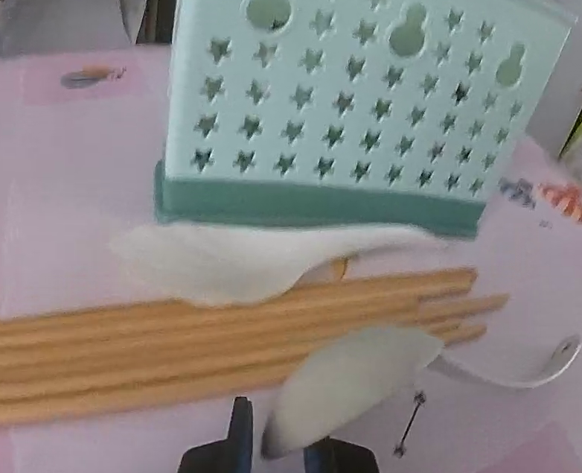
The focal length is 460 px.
(1) Where along the depth axis is pixel x=530, y=26, counting from the camera?
Solution: Roughly 175 millimetres.
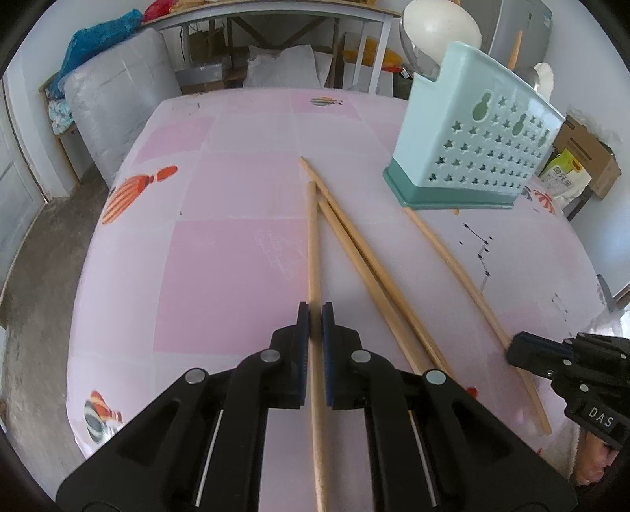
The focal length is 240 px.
(2) Where along the depth axis is pixel x=464, y=303, counting from the camera?
Solution: Roughly 145 millimetres.
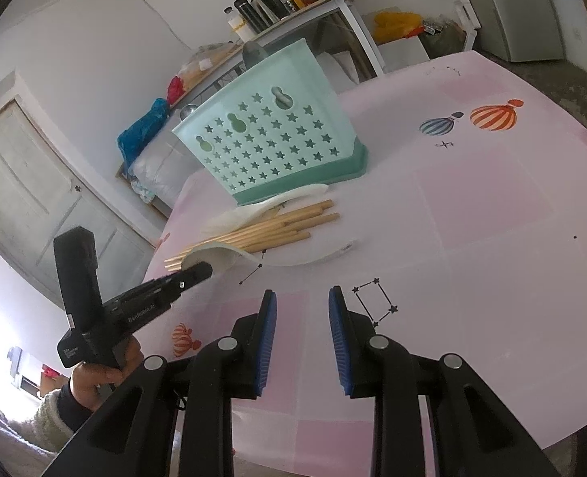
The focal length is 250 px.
(3) Where along the depth axis is pixel x=262, y=287, counting from the camera?
Solution: Roughly 217 millimetres.
